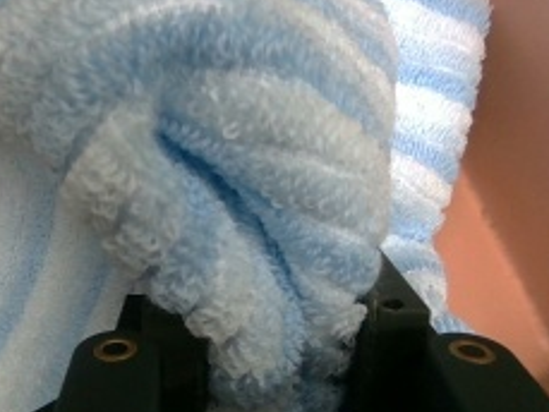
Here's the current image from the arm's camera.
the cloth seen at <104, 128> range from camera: 7.0cm.
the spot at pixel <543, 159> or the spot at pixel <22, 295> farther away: The spot at pixel <543, 159>.
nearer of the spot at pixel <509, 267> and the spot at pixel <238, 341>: The spot at pixel <238, 341>.
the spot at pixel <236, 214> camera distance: 7.8cm.
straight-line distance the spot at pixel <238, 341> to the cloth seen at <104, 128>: 3.5cm.
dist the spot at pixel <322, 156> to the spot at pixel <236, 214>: 1.5cm.
